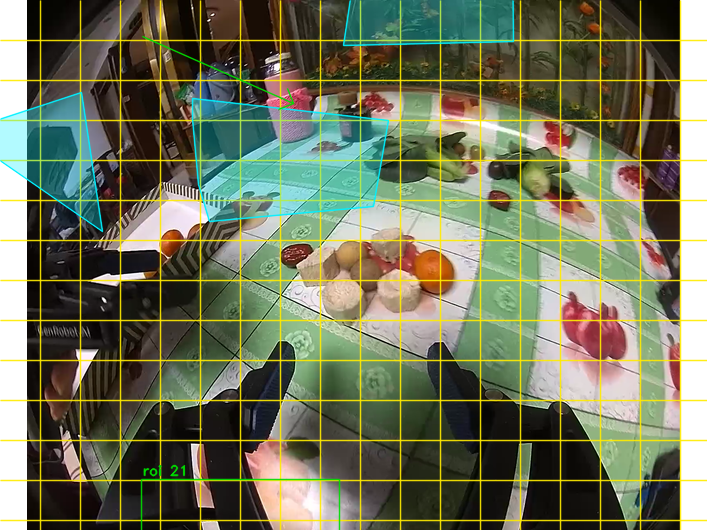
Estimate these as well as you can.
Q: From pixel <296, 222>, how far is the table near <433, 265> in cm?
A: 15.4 centimetres
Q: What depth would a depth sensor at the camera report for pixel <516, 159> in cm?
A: 25.1 centimetres
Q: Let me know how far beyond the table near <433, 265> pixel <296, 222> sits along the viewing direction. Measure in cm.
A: 8.9 centimetres
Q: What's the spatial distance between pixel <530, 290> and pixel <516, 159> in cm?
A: 19.5 centimetres
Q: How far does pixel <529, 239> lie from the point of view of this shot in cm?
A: 20.7 centimetres
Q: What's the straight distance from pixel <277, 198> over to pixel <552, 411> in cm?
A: 32.0 centimetres
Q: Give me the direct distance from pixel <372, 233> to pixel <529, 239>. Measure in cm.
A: 15.8 centimetres
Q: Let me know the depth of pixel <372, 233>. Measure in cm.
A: 22.8 centimetres
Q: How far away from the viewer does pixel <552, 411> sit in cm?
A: 5.9 centimetres
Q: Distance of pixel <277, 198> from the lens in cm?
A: 28.7 centimetres
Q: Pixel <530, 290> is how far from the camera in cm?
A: 17.2 centimetres
